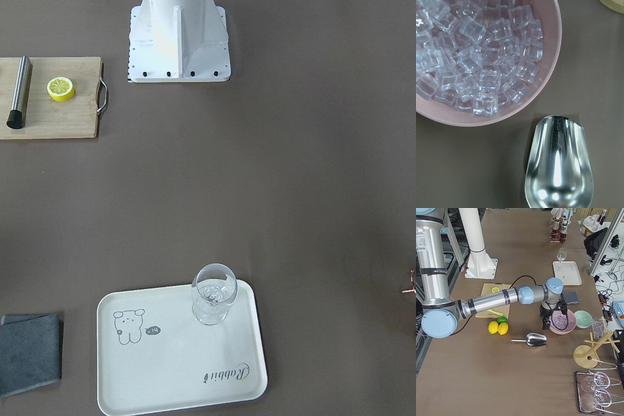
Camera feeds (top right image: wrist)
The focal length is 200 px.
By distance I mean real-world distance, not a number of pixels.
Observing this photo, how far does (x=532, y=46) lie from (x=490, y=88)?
0.244 feet

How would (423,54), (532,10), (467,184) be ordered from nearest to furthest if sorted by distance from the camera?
(423,54) < (532,10) < (467,184)

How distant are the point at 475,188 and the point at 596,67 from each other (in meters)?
0.272

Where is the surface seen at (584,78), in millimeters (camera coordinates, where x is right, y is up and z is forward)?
(99, 40, 311)

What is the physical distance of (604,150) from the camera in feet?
1.054

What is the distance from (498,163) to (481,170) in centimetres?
2.9

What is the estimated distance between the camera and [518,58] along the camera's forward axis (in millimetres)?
254

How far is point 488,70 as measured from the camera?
0.826ft

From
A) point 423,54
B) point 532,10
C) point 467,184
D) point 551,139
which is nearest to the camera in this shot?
point 423,54

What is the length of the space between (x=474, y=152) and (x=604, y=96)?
8.78 inches

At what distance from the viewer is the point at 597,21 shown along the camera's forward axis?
0.305 metres

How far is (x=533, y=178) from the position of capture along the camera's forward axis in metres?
0.291

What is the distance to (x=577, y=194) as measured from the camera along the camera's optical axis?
29.6cm

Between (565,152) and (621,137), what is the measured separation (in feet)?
0.319

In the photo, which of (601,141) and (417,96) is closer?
(417,96)

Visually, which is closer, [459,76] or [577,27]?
[459,76]

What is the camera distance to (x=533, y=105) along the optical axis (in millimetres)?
314

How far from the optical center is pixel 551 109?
0.314 metres

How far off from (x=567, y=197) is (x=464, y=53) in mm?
250

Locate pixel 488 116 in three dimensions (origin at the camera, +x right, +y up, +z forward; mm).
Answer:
(-36, -14, 229)

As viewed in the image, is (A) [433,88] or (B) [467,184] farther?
(B) [467,184]

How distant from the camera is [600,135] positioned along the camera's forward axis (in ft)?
1.048

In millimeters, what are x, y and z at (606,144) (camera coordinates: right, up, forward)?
(137, -65, 321)
